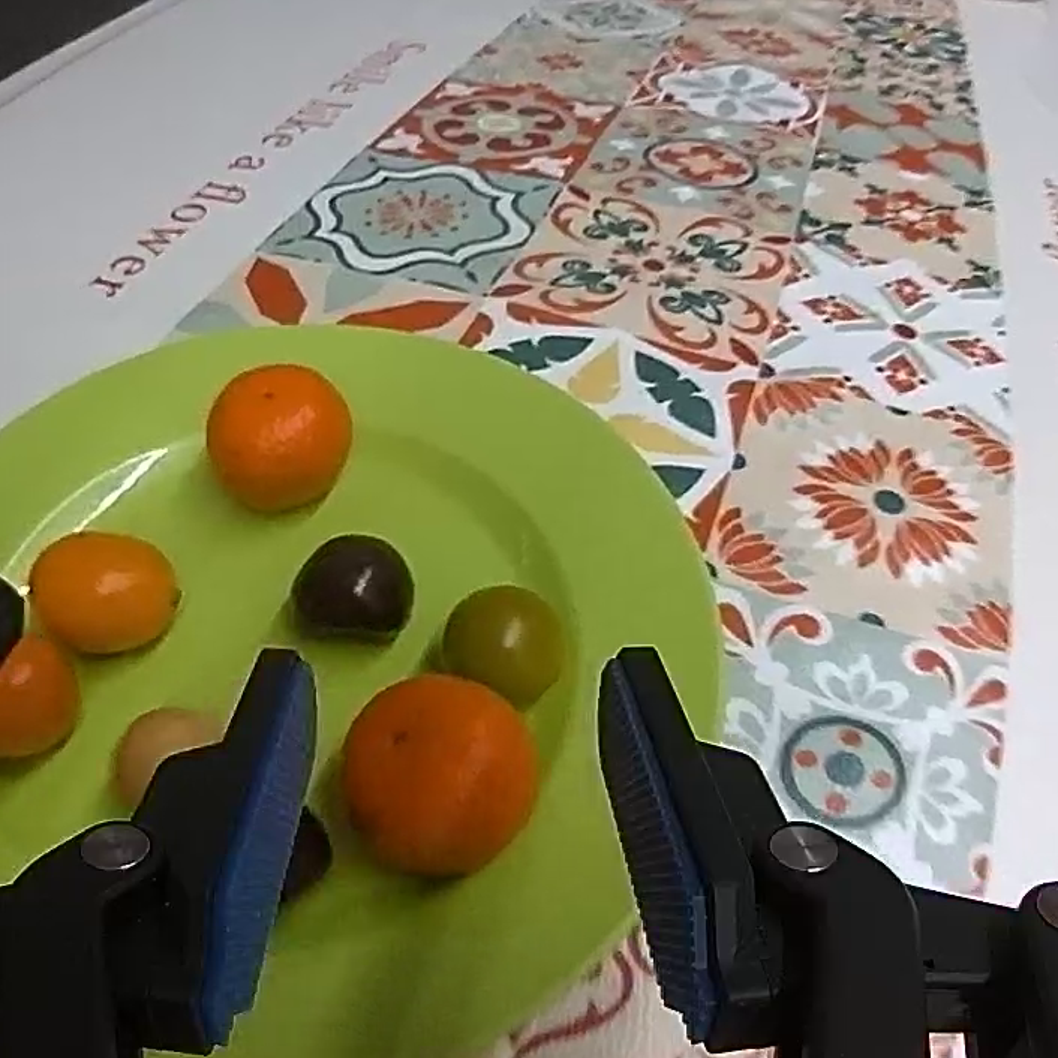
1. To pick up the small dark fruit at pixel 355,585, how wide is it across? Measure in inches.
1.1 in
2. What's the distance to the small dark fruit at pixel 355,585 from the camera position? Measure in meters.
0.212 m
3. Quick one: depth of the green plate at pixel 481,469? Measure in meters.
0.253 m
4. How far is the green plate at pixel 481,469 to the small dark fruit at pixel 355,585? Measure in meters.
0.056 m
